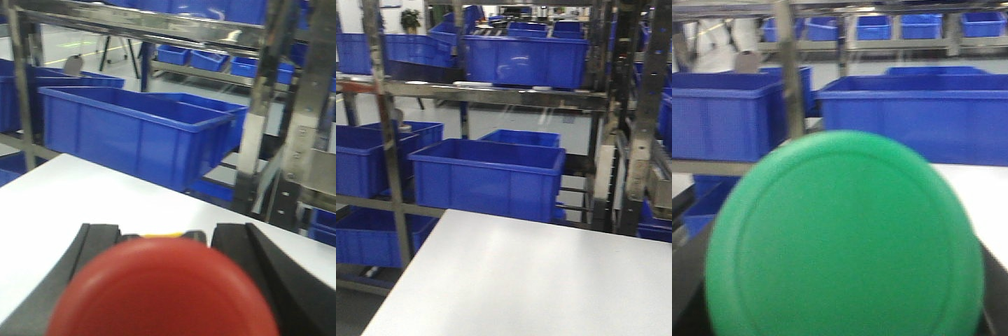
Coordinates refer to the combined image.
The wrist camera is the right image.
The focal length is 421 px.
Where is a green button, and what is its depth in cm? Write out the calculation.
Pixel: (845, 239)
Edges: (710, 233), (974, 233)
Span in the image = 974 - 710 = 264 px
Physical span ~ 4.3 cm
Depth = focal length * physical span / span in the image = 421 * 4.3 / 264 = 6.9 cm
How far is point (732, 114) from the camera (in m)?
0.950
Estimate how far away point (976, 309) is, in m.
0.065
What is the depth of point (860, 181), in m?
0.069
